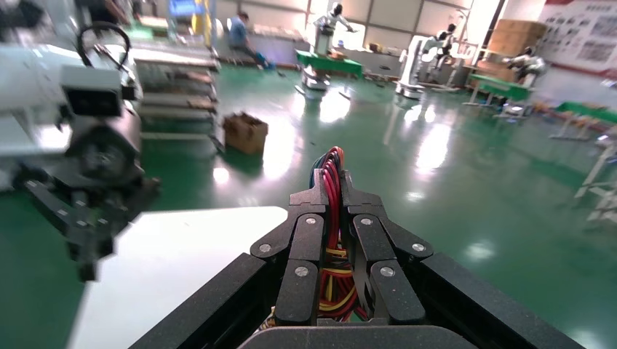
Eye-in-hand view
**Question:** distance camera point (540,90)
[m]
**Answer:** 6.47

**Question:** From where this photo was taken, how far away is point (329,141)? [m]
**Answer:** 3.77

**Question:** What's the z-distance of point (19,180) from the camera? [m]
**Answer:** 2.03

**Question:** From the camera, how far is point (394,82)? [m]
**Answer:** 7.52

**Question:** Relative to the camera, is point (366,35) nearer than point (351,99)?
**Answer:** no

